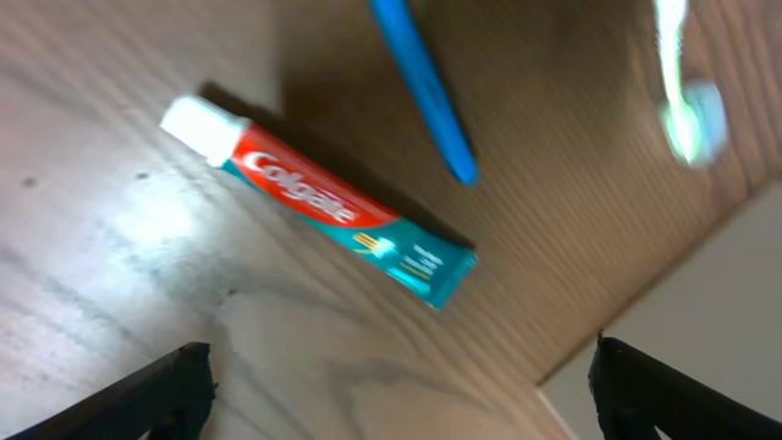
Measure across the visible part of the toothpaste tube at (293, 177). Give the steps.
Physical size ≈ 14.8 cm
Edge pixels: (175, 101), (458, 282)
Size in the image = √((458 - 175)² + (282 - 101)²) = 336 px
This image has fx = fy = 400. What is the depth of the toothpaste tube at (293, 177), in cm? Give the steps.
Depth = focal length × physical size / size in the image = 400 × 14.8 / 336 = 17.6 cm
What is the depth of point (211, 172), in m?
0.165
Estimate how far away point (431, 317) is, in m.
0.213
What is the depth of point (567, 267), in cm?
22.3
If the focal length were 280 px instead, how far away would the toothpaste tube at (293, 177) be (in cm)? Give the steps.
Depth = focal length × physical size / size in the image = 280 × 14.8 / 336 = 12.3 cm
